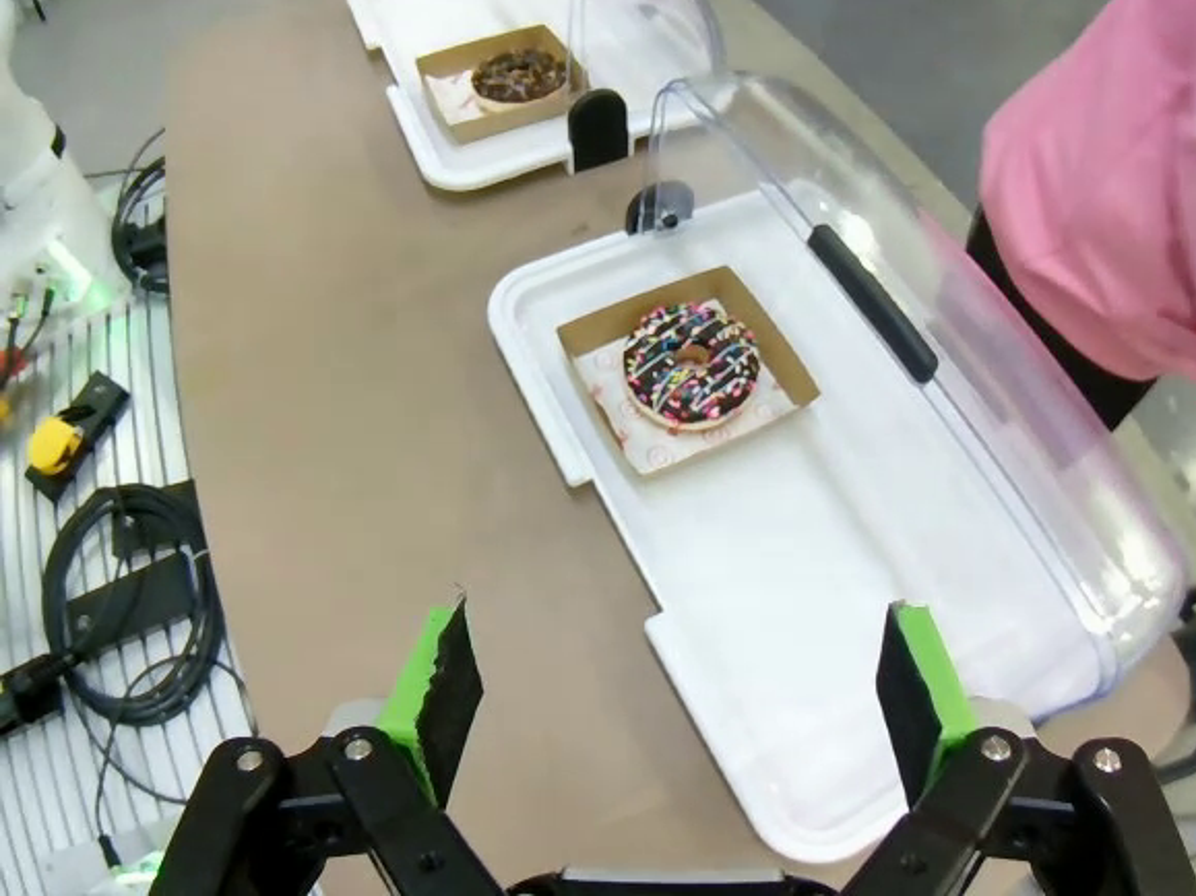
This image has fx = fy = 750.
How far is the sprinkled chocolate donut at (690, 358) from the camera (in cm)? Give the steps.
Real span ≈ 9.1 cm
Edge pixels: (624, 367), (759, 367)
Apparent span = 759 - 624 = 135 px
Depth = focal length * real span / apparent span = 750 * 9.1 / 135 = 50.6 cm
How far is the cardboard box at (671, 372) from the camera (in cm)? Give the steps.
Real span ≈ 13.9 cm
Edge pixels: (597, 410), (772, 322)
Apparent span = sqrt((772 - 597)^2 + (410 - 322)^2) = 196 px
Depth = focal length * real span / apparent span = 750 * 13.9 / 196 = 53.2 cm
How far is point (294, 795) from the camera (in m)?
0.085
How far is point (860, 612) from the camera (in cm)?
46.0
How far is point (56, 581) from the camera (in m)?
0.548
